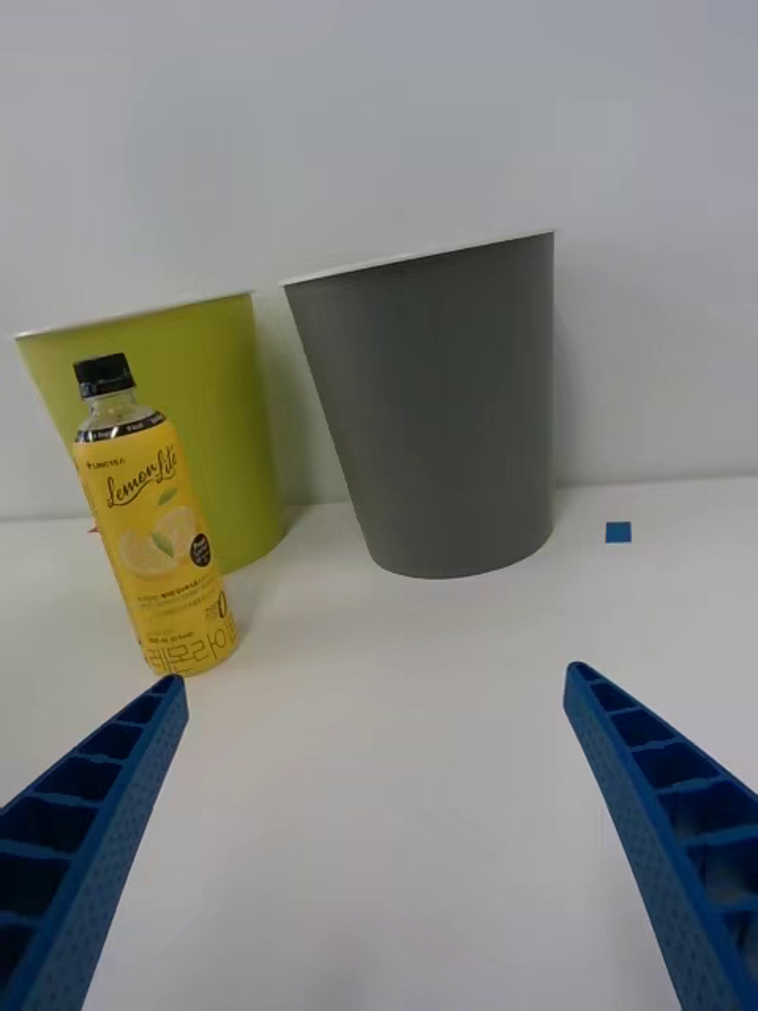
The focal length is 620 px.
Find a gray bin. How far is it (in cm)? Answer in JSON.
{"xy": [439, 408], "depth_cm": 41.6}
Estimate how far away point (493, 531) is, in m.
0.460
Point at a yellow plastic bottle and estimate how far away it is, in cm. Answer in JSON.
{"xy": [152, 522], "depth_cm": 36.7}
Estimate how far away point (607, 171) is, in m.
0.485
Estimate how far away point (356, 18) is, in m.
0.484
